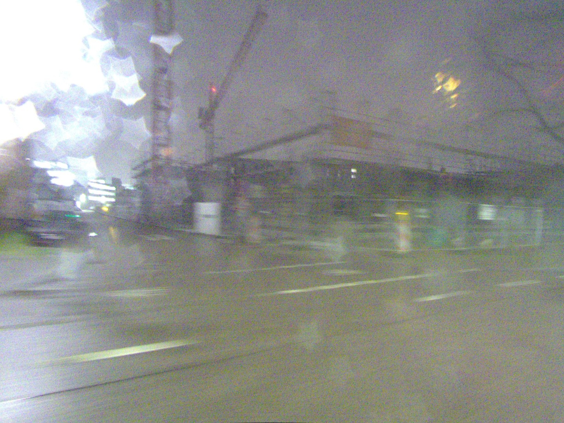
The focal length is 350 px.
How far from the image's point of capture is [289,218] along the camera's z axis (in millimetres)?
25613

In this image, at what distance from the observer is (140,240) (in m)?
16.6

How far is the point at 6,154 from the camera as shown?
55.0 ft

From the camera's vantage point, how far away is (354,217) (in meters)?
23.8

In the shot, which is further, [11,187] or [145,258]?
[11,187]

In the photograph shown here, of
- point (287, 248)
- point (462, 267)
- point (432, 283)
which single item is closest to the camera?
point (432, 283)

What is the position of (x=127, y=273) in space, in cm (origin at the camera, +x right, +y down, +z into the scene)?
(-375, 146, 834)

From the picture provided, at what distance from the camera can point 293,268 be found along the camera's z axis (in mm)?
9253

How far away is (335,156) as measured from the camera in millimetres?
21669

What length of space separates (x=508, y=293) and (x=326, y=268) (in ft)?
13.3

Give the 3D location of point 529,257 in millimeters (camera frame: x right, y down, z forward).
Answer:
(8806, 1565, 12566)

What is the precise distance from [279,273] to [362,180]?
17509 mm

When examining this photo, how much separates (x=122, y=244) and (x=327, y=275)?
10.6 meters

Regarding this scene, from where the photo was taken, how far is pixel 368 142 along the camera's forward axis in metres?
23.0

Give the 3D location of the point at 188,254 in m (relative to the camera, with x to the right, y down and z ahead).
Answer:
(-3.20, 1.40, 11.73)

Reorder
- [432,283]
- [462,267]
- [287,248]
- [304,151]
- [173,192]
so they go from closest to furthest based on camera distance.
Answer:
1. [432,283]
2. [462,267]
3. [287,248]
4. [304,151]
5. [173,192]

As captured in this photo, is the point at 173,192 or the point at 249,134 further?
the point at 173,192

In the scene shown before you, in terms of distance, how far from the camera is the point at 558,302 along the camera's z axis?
625 centimetres

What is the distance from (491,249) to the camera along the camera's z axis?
14.8 metres

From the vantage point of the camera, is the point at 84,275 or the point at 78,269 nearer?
the point at 84,275

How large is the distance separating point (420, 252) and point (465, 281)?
471 cm

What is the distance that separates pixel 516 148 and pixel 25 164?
80.6 feet

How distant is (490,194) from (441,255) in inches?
1022
